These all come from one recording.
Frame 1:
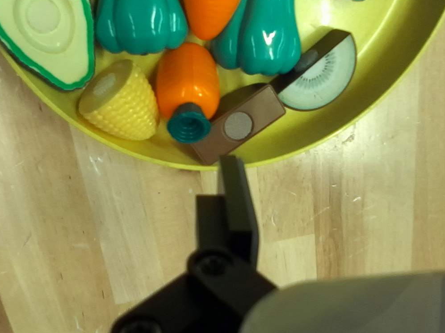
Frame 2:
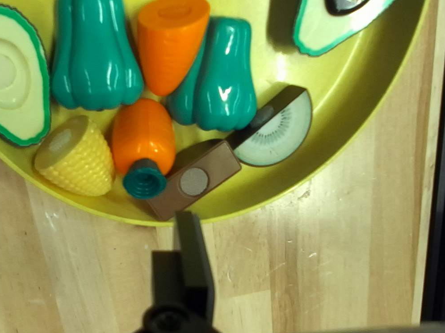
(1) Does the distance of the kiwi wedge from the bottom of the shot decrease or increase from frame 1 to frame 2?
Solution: Decrease.
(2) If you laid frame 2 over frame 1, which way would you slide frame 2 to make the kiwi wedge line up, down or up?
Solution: Up.
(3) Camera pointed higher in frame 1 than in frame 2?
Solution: No.
